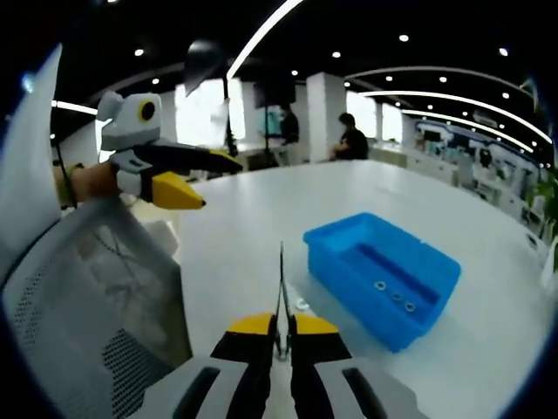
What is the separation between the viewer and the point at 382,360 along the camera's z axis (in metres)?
0.115

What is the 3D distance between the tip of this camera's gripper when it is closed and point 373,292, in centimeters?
7.3

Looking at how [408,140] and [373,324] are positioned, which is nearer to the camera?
[373,324]

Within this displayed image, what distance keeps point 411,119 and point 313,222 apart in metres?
7.203

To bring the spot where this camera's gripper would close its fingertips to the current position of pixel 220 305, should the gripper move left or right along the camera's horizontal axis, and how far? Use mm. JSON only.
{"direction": "left", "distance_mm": 73}

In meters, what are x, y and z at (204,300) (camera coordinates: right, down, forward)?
(-0.091, 0.092, 0.193)

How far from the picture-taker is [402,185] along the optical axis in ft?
1.946

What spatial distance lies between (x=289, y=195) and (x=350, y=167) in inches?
21.20

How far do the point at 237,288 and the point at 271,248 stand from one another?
0.093 meters

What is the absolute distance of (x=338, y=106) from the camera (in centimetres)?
331.6

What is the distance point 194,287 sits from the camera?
21.1 centimetres

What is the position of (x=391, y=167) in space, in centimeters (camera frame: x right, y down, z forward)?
(66.6, -33.9, 92.9)

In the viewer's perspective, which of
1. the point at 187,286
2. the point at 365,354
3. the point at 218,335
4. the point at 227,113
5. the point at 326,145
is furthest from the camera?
the point at 326,145

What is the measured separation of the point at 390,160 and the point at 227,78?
113.84 inches

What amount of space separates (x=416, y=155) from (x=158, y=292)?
2960 millimetres

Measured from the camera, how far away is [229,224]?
362mm

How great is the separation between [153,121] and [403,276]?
14.68 inches

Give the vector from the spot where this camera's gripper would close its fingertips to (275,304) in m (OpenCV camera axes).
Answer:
(-0.010, 0.027, 0.065)

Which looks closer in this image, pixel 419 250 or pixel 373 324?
pixel 373 324

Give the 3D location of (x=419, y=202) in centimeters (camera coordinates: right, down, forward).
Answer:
(41.6, -6.2, 43.8)

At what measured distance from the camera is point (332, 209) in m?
0.404

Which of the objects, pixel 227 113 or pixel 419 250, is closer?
pixel 419 250

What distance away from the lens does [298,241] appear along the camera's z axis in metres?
0.300

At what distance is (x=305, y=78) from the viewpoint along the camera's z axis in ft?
11.222

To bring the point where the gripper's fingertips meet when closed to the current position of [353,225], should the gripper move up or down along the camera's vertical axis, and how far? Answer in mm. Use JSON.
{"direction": "up", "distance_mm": 59}

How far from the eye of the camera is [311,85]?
3267 millimetres

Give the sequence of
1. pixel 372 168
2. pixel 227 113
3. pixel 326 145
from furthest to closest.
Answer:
1. pixel 326 145
2. pixel 372 168
3. pixel 227 113
